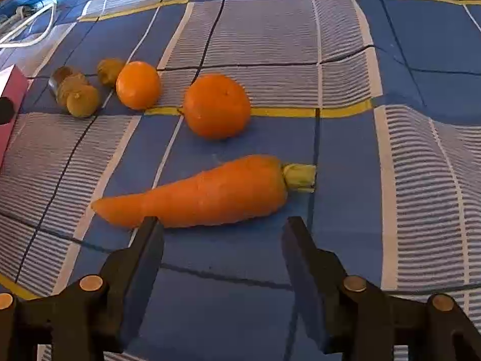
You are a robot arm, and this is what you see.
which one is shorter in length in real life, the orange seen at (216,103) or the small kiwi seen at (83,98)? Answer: the small kiwi
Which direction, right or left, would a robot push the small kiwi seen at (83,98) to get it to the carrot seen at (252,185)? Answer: right
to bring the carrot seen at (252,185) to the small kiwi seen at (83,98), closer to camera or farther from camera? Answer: farther
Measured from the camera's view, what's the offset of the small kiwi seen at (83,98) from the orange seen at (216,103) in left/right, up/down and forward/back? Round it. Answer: 0.11 m left, 0.01 m up, 0.05 m forward
